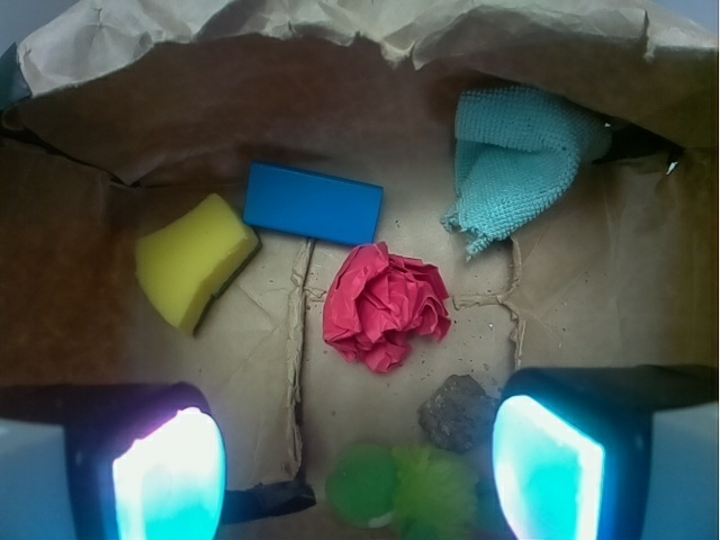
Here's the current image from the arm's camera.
The answer for where the yellow sponge seen at [186, 261] is vertically in the image relative to the teal knitted cloth seen at [525, 140] is down.
Carrying the teal knitted cloth seen at [525, 140] to the red paper seen at [386, 297] means a horizontal move to the left in the frame.
Moving the blue block seen at [294, 201] over to the teal knitted cloth seen at [525, 140] requires a horizontal shift in the frame to the right.
